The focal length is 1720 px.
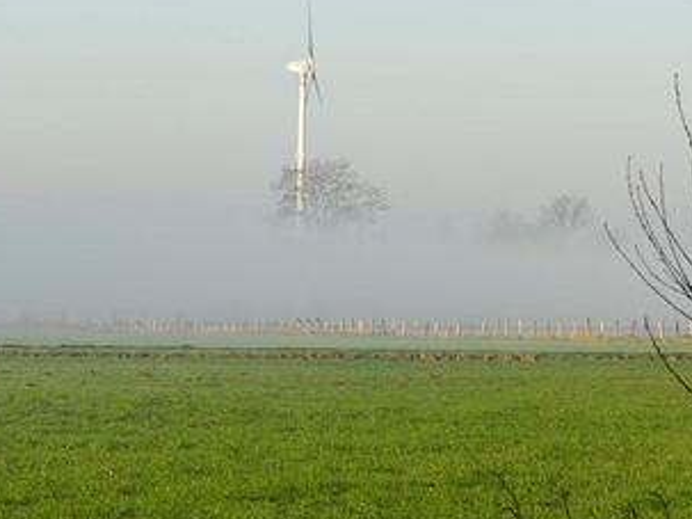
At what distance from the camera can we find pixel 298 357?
249ft

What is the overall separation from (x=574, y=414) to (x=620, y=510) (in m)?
18.2

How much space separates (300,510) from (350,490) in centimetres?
270

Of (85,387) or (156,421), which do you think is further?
(85,387)

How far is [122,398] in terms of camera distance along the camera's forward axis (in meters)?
46.0

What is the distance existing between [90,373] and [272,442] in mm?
28417

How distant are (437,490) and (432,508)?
2.17 meters

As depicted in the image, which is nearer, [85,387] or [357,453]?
[357,453]

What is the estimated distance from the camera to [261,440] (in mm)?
32966

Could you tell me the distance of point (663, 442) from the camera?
34.1 m

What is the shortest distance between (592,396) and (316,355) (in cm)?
3177

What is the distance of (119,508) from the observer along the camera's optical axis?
22995mm

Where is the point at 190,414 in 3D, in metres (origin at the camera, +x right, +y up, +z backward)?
(-3.66, -3.65, -40.19)

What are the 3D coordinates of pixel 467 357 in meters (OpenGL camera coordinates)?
(5.25, -4.28, -75.07)

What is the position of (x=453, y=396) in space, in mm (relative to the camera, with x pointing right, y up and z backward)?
(2933, -3765, -47266)

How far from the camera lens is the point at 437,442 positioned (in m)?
33.3

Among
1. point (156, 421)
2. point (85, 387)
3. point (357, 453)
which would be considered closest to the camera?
point (357, 453)

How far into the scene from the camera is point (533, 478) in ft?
89.5

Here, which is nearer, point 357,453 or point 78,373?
point 357,453

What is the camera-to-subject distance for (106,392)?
4898 centimetres

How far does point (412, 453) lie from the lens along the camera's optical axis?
101ft

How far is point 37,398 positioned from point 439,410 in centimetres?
1134

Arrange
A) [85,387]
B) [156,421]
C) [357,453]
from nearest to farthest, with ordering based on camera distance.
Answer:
[357,453]
[156,421]
[85,387]
